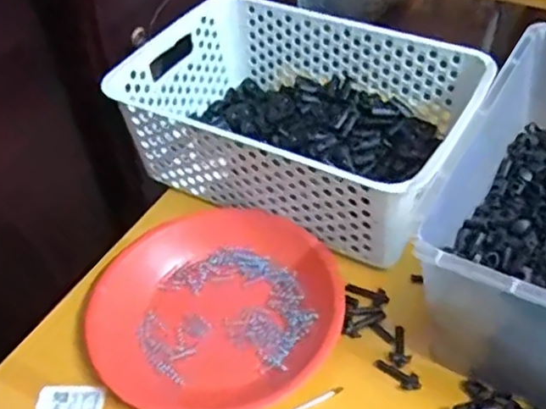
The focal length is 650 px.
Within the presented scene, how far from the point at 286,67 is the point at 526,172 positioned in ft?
0.92

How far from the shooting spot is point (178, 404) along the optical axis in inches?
18.92

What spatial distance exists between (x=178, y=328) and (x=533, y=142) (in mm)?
353

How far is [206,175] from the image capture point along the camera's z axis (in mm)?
594

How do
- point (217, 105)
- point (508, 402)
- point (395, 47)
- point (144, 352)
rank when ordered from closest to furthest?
point (508, 402) < point (144, 352) < point (395, 47) < point (217, 105)

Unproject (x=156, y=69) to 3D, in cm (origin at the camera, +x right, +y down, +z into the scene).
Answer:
(-11.4, -13.2, 63.8)

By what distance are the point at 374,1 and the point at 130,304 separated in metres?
1.39

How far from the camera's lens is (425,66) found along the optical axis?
614mm

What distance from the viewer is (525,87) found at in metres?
0.55

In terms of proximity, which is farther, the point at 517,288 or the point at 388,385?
the point at 388,385

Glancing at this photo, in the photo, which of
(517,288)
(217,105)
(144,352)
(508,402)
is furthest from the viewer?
(217,105)

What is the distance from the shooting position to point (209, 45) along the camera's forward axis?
0.70 m

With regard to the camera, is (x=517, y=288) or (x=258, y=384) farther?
(x=258, y=384)

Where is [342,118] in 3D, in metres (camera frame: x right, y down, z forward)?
(0.068, -0.085, 0.636)

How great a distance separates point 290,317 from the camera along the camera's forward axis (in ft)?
1.71

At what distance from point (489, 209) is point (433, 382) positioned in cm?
15.0

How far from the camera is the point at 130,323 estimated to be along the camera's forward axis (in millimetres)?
523

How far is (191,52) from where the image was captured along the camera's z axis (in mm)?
678

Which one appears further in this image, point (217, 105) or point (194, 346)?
point (217, 105)

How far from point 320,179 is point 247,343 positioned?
0.14 metres

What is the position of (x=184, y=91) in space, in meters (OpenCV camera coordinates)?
(-0.093, -0.118, 0.684)

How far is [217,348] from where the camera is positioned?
509 mm

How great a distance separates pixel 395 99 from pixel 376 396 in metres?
0.30
